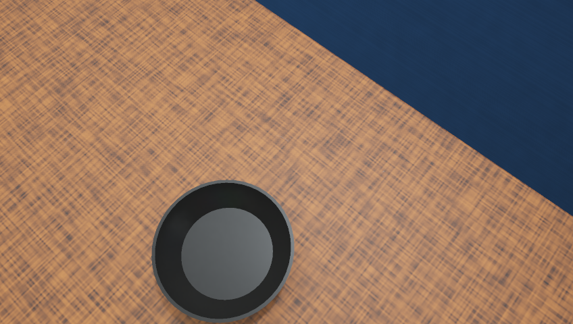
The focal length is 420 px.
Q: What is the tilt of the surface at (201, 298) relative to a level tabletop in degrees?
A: 52°.
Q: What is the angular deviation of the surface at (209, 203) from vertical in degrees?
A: 37°.
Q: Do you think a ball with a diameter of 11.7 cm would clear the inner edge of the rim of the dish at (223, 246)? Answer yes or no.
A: No.
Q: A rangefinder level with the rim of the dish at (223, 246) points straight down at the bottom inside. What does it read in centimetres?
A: 1.6 cm.
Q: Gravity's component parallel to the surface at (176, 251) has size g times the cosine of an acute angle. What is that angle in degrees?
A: 38°.
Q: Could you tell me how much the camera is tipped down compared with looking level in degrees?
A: 68°.
